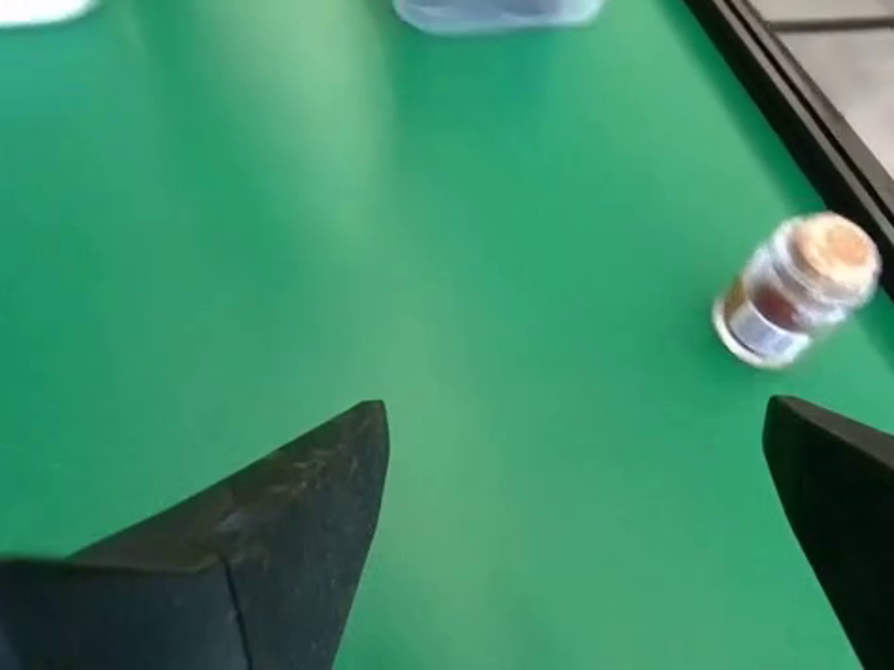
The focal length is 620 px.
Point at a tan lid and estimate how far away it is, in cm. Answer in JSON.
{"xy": [834, 251], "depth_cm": 21.3}
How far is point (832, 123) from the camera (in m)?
0.32
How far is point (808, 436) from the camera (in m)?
0.09
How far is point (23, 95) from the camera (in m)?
0.27
